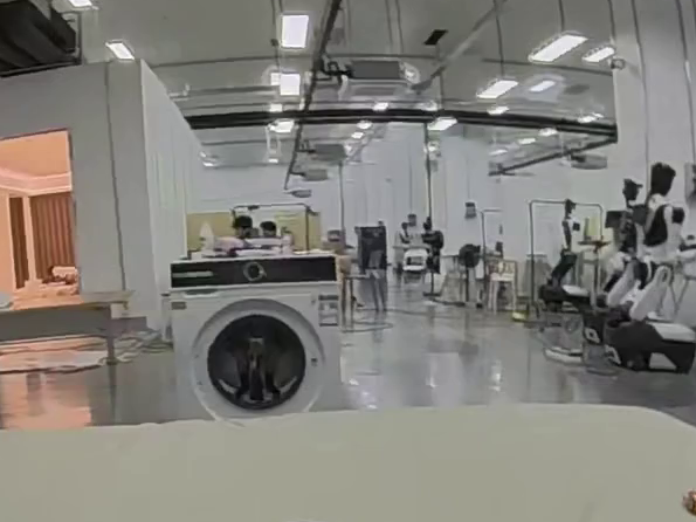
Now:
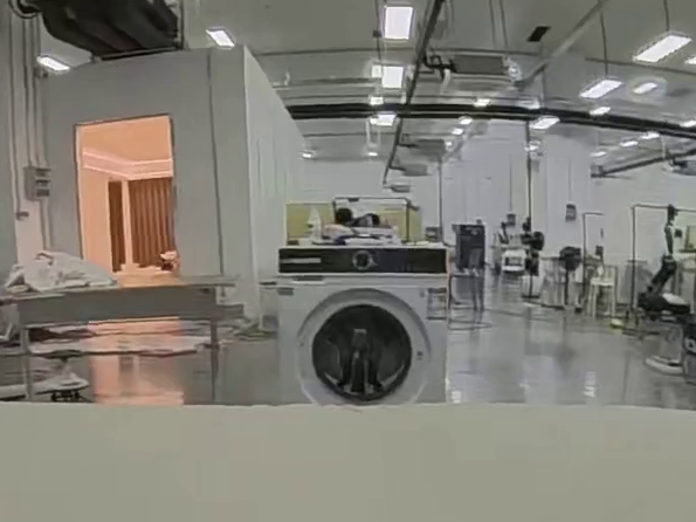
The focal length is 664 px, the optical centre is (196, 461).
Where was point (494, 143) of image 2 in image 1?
[393, 145]
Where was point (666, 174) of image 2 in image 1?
[564, 169]
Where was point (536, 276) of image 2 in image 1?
[437, 274]
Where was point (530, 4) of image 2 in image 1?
[427, 8]
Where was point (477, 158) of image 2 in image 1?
[377, 161]
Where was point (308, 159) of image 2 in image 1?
[208, 168]
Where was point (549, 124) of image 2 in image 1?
[447, 125]
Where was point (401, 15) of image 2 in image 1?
[298, 23]
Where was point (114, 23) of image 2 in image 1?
[11, 40]
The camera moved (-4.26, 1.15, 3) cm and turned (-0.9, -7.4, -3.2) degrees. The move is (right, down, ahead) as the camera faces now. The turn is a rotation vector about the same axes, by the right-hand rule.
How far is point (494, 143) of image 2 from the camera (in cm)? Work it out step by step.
Match in image 1: (393, 145)
Lens distortion: too large to triangulate
Depth by eye ≈ 721.9 cm
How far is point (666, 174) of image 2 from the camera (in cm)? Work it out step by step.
Match in image 1: (564, 169)
Lens distortion: too large to triangulate
Depth by eye ≈ 655.6 cm
